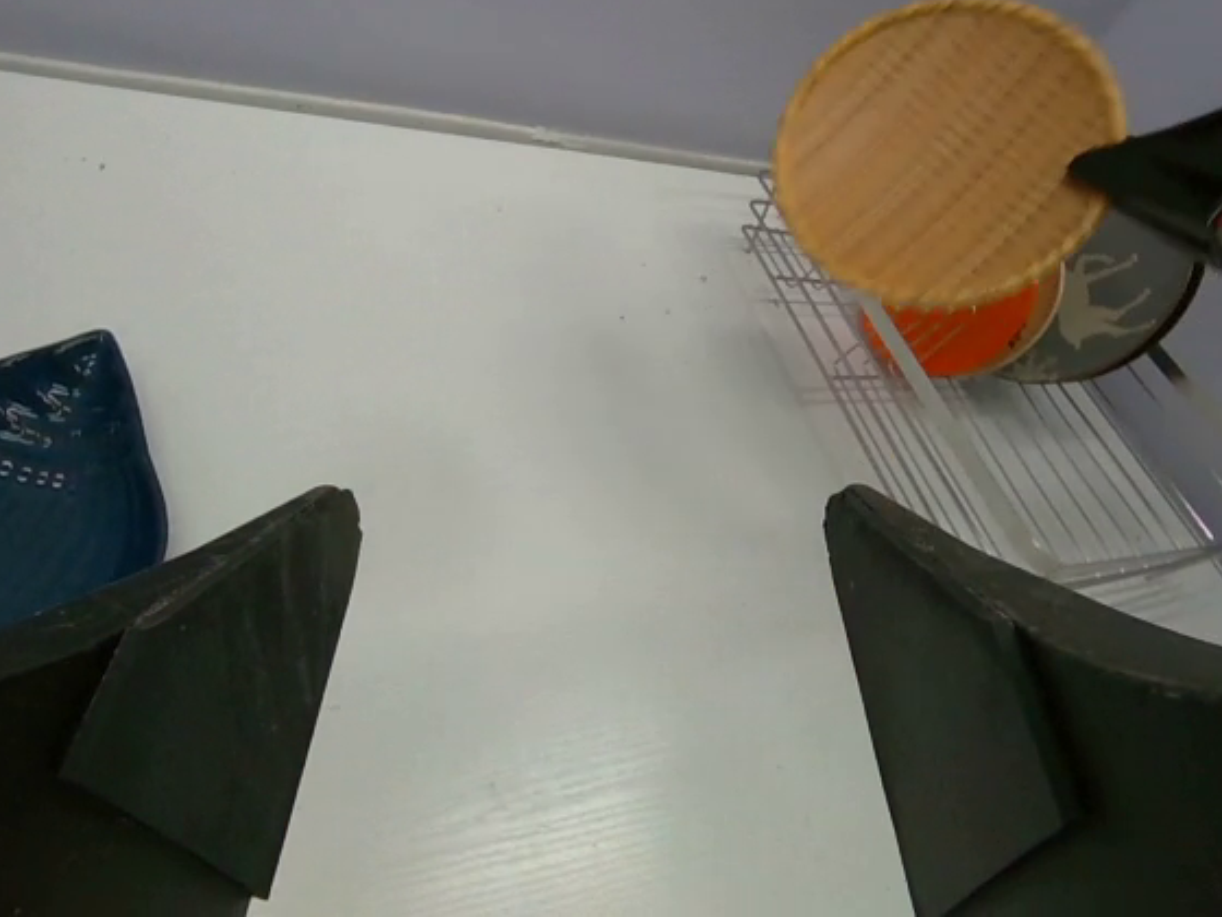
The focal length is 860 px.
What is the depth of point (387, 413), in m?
0.501
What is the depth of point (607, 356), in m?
0.604
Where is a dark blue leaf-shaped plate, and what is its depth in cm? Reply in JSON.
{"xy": [40, 485], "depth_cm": 38.4}
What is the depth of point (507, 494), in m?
0.500
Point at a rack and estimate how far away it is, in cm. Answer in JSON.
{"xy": [1044, 474], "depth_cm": 72.0}
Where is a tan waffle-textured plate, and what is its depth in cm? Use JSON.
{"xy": [928, 140], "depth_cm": 44.7}
